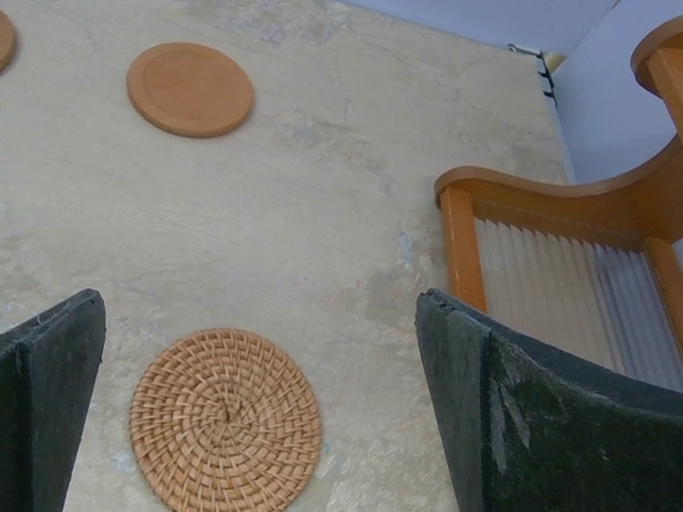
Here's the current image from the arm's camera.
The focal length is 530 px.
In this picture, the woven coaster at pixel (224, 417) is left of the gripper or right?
left

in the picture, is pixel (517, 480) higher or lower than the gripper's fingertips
lower

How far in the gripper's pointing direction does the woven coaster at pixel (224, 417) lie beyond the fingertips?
0.7 in

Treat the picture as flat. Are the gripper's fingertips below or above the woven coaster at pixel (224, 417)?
above

